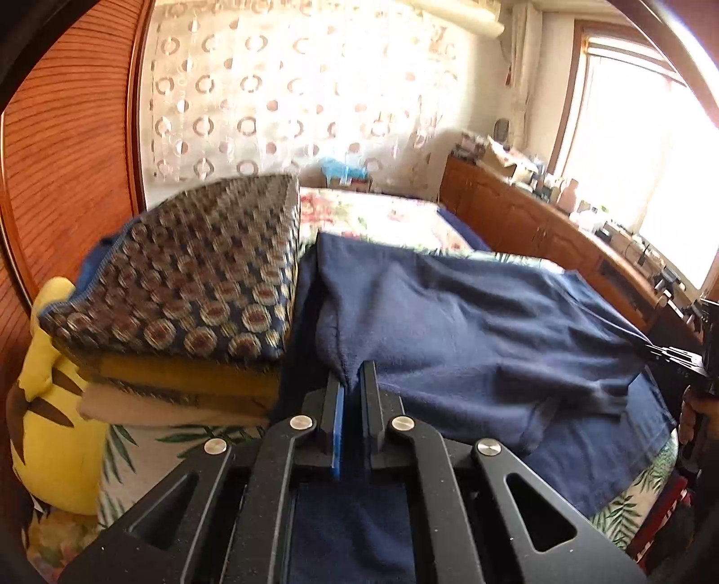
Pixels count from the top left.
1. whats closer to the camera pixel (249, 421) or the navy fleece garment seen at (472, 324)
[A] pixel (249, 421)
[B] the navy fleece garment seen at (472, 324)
A
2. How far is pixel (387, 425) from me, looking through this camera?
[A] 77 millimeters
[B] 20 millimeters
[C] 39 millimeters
A
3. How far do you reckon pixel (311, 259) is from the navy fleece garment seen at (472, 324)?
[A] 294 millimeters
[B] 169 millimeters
B
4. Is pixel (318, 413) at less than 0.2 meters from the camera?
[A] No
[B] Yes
B
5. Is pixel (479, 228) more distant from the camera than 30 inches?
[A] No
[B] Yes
B
